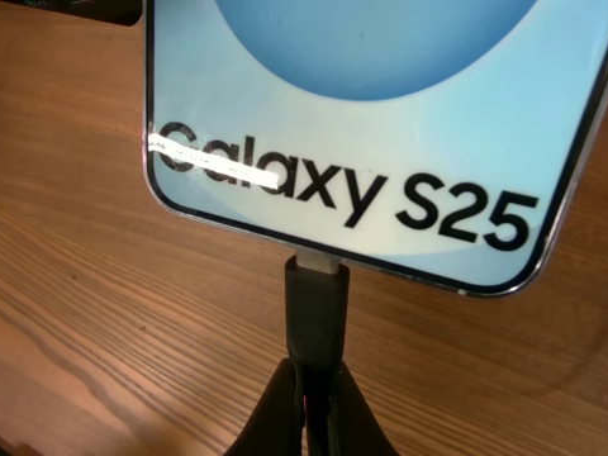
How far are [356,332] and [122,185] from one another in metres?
0.280

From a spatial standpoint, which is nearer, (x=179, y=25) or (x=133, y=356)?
(x=179, y=25)

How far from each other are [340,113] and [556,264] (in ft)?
0.934

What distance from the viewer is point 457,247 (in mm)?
62

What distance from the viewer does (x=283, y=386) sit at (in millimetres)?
76

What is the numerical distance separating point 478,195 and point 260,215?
0.036 meters

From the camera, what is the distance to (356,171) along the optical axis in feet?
0.214

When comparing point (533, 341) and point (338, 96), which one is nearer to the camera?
point (338, 96)

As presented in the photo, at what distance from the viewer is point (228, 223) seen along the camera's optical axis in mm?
74

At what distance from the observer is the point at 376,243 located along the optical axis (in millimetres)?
67

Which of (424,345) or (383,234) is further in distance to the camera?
(424,345)

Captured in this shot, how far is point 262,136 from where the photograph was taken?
6.8 centimetres

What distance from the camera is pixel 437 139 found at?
6.0 cm

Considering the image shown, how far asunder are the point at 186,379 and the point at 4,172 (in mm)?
340

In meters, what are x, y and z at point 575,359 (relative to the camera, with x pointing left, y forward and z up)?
(-0.186, 0.274, -0.090)

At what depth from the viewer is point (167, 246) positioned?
0.398 m

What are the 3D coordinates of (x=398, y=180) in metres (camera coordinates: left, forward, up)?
(-0.015, 0.063, 0.007)

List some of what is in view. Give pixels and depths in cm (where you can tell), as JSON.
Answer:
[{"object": "thin black charger cable", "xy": [317, 304]}, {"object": "cyan-screened rectangular phone", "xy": [381, 114], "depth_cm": 6.1}]
